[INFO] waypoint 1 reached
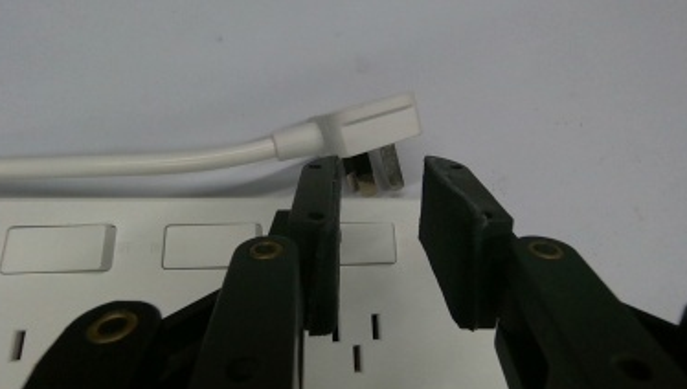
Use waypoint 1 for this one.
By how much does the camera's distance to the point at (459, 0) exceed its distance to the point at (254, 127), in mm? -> The point at (459, 0) is farther by 33 mm.
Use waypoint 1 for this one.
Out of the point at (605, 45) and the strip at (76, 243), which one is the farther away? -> The point at (605, 45) is the more distant one.
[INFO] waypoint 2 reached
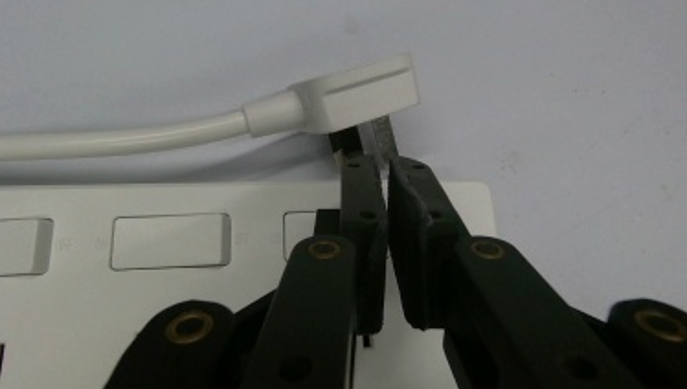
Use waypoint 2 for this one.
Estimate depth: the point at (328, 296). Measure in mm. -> The depth is 62 mm.
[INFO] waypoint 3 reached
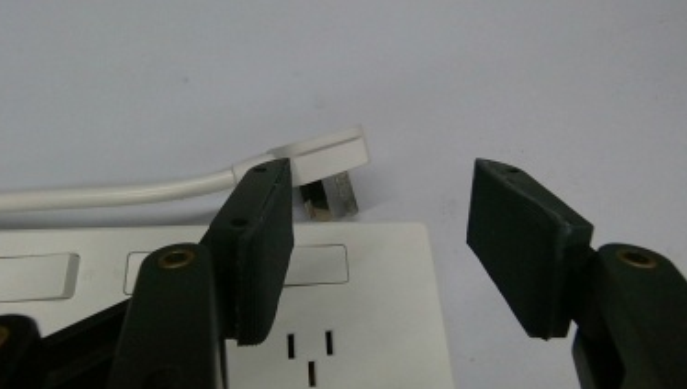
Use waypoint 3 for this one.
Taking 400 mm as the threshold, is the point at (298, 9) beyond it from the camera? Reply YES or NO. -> NO
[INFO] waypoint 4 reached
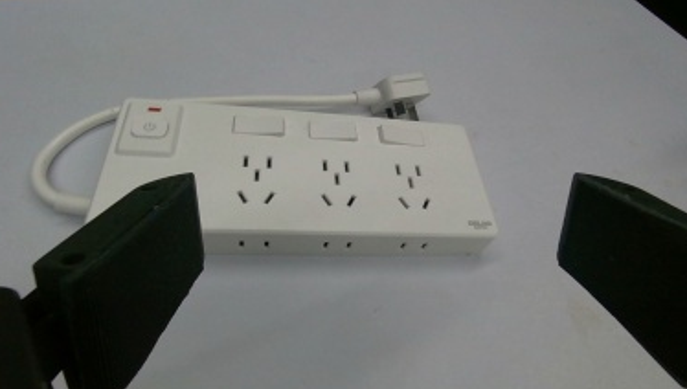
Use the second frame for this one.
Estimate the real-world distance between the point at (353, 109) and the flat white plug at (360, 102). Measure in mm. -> approx 3 mm
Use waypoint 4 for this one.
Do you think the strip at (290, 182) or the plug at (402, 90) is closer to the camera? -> The strip is in front.
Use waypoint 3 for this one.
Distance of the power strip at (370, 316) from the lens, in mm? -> 139 mm or so.
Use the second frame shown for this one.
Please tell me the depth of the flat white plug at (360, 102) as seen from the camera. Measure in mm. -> The depth is 113 mm.
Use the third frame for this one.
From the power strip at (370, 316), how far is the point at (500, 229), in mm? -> I get 63 mm.
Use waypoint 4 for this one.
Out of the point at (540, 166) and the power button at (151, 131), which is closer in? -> The power button at (151, 131), by the look of it.
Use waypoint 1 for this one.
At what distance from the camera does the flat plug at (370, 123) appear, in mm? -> It's roughly 135 mm from the lens.
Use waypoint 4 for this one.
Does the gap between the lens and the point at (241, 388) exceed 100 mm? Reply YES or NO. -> YES
